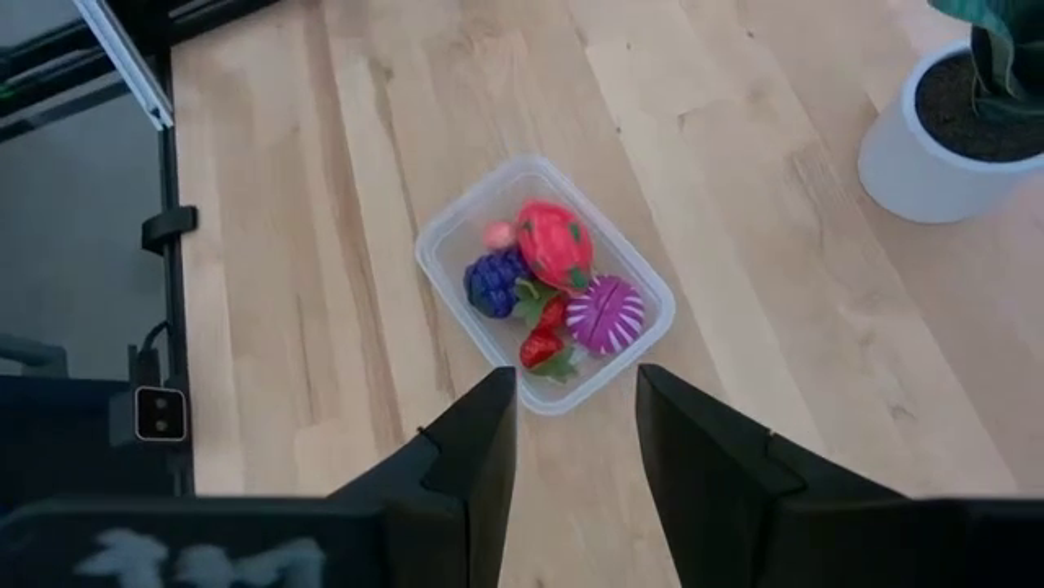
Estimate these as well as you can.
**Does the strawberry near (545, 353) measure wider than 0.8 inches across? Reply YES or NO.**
YES

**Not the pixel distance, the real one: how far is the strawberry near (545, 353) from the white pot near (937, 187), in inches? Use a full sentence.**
A string stretched from the strawberry near (545, 353) to the white pot near (937, 187) would measure 10.7 inches.

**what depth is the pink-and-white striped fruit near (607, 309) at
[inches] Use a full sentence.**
The pink-and-white striped fruit near (607, 309) sits 13.9 inches from the camera.

